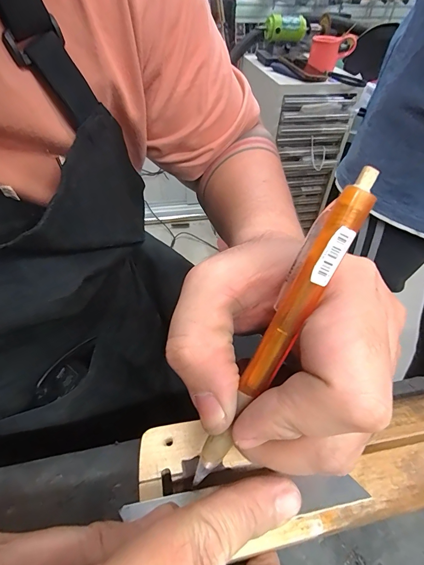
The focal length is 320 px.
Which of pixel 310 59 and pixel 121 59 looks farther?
pixel 310 59

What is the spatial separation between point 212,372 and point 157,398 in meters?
0.299

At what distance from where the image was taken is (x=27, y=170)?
21.6 cm

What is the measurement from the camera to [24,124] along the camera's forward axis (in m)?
0.189

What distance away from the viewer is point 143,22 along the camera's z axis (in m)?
0.208

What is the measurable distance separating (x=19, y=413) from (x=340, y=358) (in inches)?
11.99

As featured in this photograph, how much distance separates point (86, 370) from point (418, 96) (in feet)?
1.497

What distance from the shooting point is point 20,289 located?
223 millimetres

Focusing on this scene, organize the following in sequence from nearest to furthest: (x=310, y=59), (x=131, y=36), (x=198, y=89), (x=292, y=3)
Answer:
(x=131, y=36)
(x=198, y=89)
(x=310, y=59)
(x=292, y=3)

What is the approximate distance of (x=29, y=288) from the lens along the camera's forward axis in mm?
225

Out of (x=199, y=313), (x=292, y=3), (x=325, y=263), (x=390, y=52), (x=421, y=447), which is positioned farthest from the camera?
(x=292, y=3)

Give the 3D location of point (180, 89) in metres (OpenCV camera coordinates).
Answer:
(-0.026, -0.161, 0.267)

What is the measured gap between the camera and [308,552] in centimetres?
14.8

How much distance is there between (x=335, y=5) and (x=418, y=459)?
1824 mm

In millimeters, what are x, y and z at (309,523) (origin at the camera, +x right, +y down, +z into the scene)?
(41, 101, 134)

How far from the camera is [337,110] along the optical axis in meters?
1.009

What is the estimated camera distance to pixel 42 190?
225 mm

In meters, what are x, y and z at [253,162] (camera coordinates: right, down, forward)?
(0.040, -0.117, 0.314)

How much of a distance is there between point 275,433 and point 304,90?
1.150m

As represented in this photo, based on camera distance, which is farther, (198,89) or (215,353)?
(198,89)

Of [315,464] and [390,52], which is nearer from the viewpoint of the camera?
[315,464]

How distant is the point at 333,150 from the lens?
3.663 feet

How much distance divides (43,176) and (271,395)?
0.697ft
